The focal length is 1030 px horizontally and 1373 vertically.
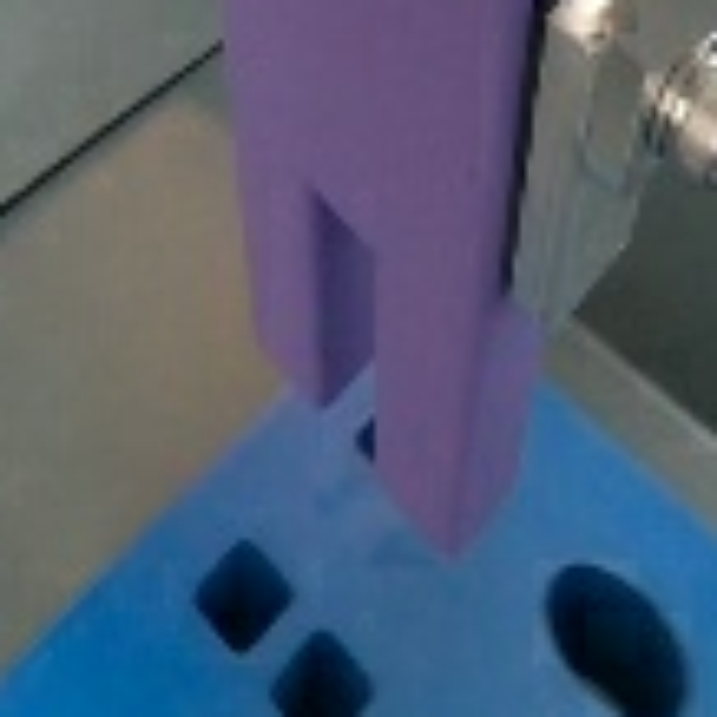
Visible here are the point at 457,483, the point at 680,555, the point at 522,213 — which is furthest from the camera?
the point at 680,555

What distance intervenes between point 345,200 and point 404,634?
0.167 m

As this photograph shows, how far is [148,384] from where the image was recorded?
0.405 metres

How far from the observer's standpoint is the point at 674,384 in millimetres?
405

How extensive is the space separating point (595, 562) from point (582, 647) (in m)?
0.032

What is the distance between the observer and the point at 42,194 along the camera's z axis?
456 millimetres

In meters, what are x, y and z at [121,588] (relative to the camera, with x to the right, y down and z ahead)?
(-0.070, 0.051, 0.304)

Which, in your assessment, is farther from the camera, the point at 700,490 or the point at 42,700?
the point at 700,490

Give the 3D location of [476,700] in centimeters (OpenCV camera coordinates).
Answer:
(3.3, 7.1, 29.0)

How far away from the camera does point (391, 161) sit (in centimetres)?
13.8

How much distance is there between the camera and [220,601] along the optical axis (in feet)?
1.049

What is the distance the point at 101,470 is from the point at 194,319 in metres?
0.064

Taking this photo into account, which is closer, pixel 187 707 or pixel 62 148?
pixel 187 707

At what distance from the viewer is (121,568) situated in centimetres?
30.8

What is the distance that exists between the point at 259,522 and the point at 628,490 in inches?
4.56

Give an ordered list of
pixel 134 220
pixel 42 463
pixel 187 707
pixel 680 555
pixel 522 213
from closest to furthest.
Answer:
1. pixel 522 213
2. pixel 187 707
3. pixel 680 555
4. pixel 42 463
5. pixel 134 220

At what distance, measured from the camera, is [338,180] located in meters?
0.151

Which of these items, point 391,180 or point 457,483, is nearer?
point 391,180

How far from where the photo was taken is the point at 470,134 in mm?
121

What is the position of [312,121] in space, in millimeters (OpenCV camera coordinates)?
(-7, -26, 148)

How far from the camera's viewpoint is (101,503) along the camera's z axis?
0.378 m

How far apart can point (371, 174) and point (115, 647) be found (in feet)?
0.612
